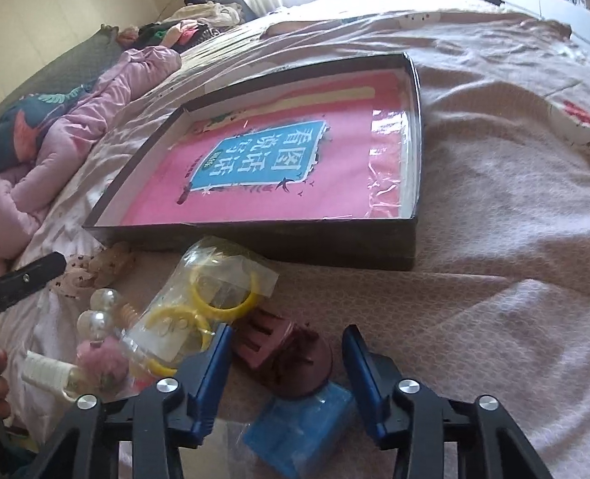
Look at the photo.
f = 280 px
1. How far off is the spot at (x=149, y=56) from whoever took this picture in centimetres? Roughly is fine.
I'd estimate 90 centimetres.
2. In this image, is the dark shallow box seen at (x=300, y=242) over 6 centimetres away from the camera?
yes
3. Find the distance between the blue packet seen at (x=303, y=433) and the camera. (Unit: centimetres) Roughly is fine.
Roughly 8 centimetres.
